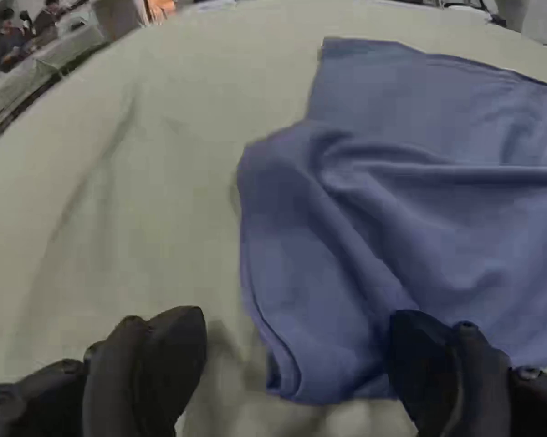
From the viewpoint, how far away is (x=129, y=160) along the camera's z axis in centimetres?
17.4

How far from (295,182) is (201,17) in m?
0.724

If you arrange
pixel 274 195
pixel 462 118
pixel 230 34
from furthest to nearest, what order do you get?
pixel 230 34 → pixel 462 118 → pixel 274 195

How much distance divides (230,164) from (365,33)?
339 millimetres

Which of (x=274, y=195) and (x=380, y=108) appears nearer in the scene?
(x=274, y=195)

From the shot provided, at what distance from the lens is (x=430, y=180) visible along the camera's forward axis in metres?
0.128

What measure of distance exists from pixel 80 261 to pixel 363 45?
14.06 inches

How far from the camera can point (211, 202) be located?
0.456 ft

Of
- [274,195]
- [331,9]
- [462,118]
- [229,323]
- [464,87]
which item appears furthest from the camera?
[331,9]

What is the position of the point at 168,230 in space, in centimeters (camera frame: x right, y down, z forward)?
(-5.6, 0.7, 13.1)

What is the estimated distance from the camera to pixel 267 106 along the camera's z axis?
0.193 m

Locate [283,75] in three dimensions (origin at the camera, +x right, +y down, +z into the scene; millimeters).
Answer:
(8, -140, 228)

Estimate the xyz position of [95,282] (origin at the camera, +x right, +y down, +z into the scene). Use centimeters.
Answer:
(-9.5, 3.5, 11.6)

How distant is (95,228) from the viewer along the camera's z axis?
0.453ft

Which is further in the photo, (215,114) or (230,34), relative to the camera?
(230,34)

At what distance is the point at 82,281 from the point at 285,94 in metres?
0.200

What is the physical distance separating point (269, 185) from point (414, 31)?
0.436m

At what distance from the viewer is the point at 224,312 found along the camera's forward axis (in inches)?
4.05

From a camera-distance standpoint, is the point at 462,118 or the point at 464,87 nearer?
the point at 462,118

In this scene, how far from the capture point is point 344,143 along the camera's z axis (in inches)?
5.81

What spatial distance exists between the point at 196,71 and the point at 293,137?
0.654ft

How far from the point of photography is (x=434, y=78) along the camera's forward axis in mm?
203

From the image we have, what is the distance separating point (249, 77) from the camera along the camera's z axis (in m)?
0.234
